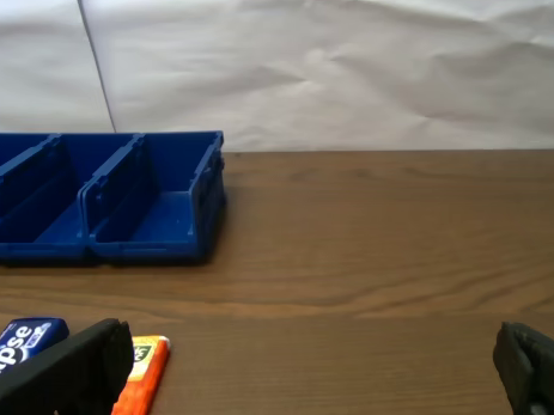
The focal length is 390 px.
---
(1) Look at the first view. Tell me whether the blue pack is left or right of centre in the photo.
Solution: left
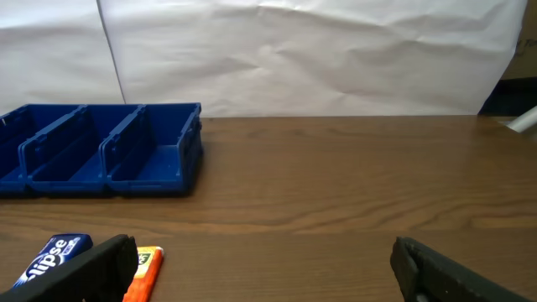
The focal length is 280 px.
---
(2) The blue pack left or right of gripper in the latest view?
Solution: left
